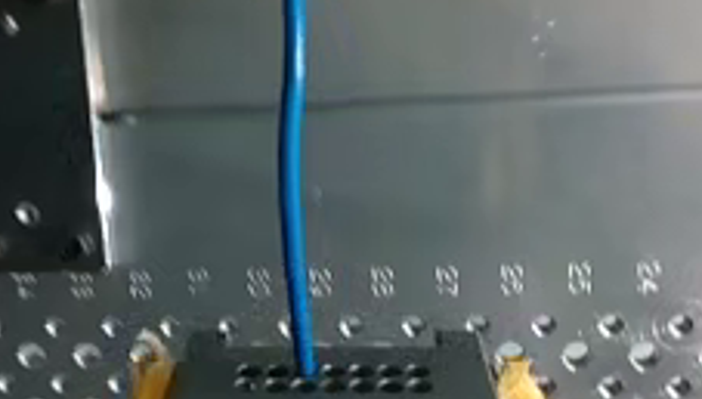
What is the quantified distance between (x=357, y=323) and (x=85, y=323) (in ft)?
0.30

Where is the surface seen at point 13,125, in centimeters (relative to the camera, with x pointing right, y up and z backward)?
(-10.7, 2.4, -29.5)

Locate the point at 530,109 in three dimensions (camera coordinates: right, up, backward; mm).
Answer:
(53, 26, -280)

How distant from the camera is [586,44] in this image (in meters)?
0.28

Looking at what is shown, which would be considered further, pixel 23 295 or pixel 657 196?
pixel 23 295

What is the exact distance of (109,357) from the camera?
12.11 inches

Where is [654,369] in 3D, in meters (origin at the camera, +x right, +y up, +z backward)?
(0.093, -0.052, -0.288)

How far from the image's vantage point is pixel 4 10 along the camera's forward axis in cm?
28.9

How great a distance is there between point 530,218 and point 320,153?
6.7 cm

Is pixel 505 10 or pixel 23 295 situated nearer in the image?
pixel 505 10

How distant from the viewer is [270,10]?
28.4 cm

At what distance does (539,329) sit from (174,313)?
4.64 inches

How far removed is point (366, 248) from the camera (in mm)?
292

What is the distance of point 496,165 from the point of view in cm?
28.3

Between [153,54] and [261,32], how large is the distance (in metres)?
0.04

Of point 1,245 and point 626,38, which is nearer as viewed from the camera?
point 626,38

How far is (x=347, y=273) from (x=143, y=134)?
78 mm

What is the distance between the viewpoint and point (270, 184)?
292mm

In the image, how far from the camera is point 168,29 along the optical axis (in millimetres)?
288

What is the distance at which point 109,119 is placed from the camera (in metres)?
0.29

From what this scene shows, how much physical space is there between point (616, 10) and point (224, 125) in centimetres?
12.0
